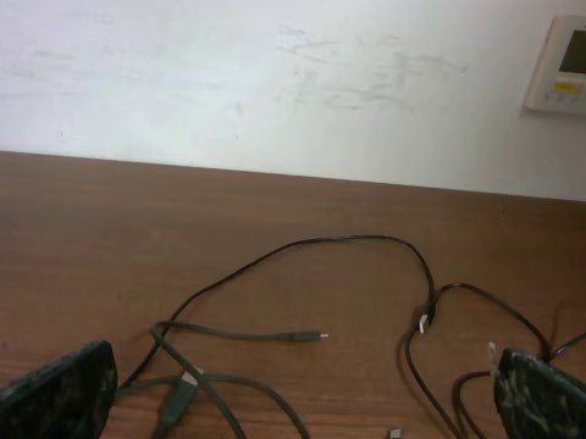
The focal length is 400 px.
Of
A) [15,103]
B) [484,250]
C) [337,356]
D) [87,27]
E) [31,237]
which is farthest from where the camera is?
[15,103]

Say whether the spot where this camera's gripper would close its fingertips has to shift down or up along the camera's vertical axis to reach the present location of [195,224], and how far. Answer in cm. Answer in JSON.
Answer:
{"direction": "up", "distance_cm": 2.8}

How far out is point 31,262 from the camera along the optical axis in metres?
0.391

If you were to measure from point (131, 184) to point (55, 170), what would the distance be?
0.122m

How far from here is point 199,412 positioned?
0.266 metres

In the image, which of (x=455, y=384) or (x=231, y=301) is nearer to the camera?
(x=455, y=384)

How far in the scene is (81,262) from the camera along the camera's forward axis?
0.397 metres

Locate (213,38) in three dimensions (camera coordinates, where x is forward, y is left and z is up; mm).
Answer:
(541, 108, 247)

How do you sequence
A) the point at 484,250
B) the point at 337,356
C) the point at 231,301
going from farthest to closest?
the point at 484,250, the point at 231,301, the point at 337,356

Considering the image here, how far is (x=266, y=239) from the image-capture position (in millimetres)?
458

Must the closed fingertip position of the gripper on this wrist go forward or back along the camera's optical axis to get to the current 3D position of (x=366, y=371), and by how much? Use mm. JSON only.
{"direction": "forward", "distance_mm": 209}

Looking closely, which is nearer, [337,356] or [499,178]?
[337,356]

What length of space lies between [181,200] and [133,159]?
6.40 inches

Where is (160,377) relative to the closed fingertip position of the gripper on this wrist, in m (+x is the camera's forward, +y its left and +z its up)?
(0.193, 0.098, -0.079)

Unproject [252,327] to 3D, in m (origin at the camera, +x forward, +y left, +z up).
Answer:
(0.336, 0.034, -0.091)

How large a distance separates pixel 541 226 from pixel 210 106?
50.6 cm

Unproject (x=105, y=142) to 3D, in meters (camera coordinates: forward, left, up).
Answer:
(0.616, 0.286, 0.119)

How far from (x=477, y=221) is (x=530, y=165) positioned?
0.175 meters

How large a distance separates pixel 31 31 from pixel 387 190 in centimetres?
54.5

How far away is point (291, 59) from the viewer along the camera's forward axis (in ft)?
1.812

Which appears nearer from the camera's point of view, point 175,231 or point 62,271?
point 62,271

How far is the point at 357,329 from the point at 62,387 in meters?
0.292

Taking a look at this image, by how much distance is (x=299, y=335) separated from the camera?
329 mm

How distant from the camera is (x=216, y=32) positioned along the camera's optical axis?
538 mm

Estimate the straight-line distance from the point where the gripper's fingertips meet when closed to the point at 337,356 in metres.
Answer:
0.236

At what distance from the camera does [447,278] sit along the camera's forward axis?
41.8 centimetres

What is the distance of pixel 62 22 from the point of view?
53.6 cm
